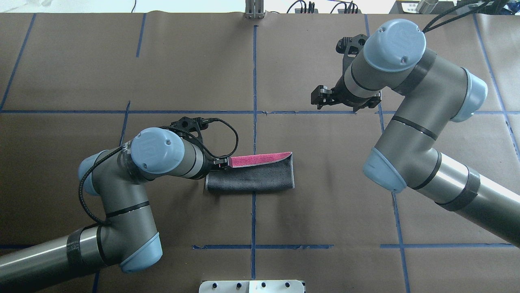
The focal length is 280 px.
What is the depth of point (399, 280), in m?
0.73
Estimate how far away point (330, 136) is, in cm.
86.5
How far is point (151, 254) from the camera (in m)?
0.50
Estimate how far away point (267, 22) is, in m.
1.02
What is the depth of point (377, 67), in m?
0.44
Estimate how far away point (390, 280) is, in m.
0.73
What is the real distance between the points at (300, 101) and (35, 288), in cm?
76.3
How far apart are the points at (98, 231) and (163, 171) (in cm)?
15.4
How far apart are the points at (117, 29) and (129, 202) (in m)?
0.77
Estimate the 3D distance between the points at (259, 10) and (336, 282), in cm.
88.9
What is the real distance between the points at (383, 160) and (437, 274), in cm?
49.4
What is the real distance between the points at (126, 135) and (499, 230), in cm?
90.4
